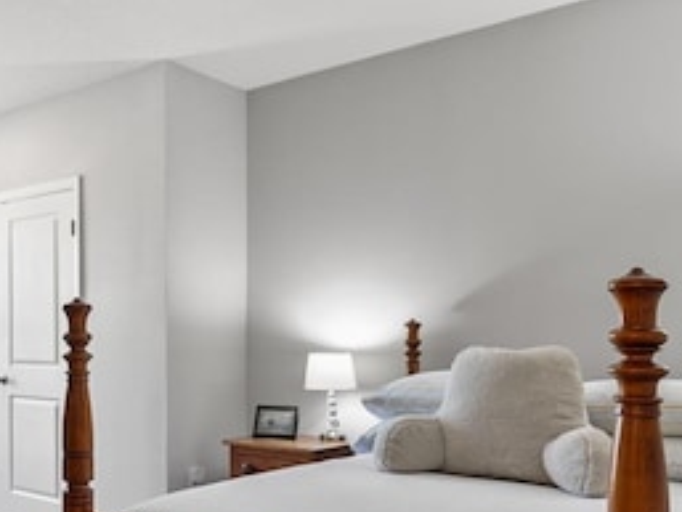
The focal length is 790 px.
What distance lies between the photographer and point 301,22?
12.0 feet

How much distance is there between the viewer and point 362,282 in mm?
4061

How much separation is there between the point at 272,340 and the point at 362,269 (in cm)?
67

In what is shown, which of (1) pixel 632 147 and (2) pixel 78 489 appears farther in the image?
(1) pixel 632 147

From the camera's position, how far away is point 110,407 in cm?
406

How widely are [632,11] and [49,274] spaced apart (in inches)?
123

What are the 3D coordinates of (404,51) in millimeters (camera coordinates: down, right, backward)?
(-968, 267, -4087)

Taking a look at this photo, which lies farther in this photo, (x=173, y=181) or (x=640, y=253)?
(x=173, y=181)

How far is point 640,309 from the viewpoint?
126cm

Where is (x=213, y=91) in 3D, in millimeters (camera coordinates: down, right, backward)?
(-886, -722, -4381)

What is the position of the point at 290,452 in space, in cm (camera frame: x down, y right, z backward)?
(91, -24, -356)

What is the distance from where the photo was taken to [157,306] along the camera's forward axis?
13.0 feet

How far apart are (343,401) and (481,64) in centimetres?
171

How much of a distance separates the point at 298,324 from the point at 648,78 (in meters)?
1.91

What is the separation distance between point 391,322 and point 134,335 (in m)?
1.33

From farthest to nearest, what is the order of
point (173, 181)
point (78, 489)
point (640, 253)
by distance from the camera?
1. point (173, 181)
2. point (640, 253)
3. point (78, 489)

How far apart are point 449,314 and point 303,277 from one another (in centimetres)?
85

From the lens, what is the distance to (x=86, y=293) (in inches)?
167

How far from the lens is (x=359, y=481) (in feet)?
7.98

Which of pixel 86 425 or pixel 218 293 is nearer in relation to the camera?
pixel 86 425

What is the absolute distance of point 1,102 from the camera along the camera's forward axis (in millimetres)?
4499

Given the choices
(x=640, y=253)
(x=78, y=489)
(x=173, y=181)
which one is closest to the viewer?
(x=78, y=489)

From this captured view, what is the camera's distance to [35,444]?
434cm
